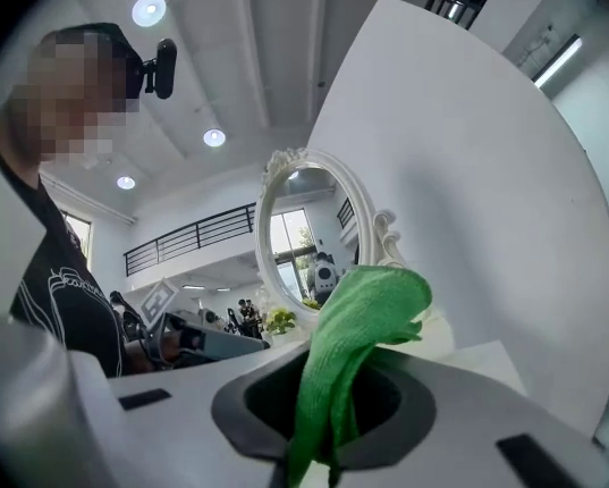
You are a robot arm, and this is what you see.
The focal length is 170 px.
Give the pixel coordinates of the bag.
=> Not visible.
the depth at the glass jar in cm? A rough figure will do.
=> No glass jar in view.
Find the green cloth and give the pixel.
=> (350, 334)
